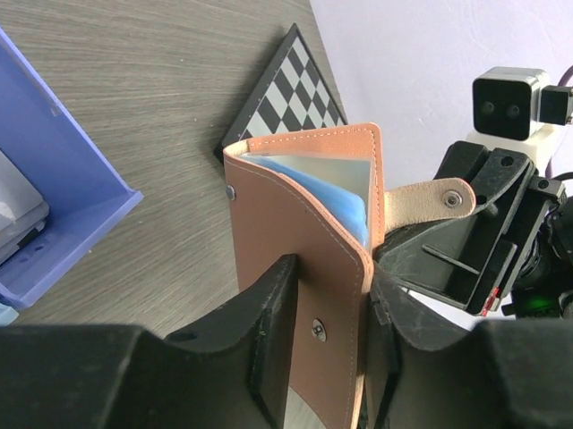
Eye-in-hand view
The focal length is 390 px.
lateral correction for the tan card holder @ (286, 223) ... 14 mm to the left.
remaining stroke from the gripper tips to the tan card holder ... 6 mm.
